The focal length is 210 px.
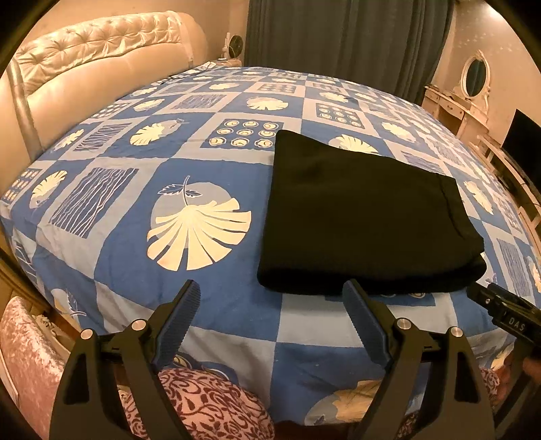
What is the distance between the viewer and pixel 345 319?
0.521ft

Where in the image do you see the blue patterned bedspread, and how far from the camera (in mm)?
[142, 190], 248 mm

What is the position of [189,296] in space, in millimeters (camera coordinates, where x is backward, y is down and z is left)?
(-95, 37, 42)

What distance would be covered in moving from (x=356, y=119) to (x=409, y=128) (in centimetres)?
27.1

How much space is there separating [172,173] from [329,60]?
2927 mm

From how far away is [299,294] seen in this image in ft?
0.567

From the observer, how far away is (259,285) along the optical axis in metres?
0.177

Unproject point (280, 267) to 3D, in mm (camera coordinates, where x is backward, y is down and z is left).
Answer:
(-157, 33, -8)

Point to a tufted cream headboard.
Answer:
(85,68)

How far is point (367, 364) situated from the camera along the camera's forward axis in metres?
0.131

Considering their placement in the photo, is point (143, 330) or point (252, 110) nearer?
point (143, 330)

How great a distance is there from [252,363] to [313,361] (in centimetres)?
4.8

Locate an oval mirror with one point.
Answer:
(473, 78)

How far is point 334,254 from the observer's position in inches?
6.48

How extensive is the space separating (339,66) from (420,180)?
9.432ft

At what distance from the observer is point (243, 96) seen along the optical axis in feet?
1.792

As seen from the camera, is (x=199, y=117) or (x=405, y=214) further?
(x=199, y=117)

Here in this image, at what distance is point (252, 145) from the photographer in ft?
1.103

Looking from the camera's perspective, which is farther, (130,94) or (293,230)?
(130,94)

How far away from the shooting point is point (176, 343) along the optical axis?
0.240 ft

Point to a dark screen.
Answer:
(521, 135)
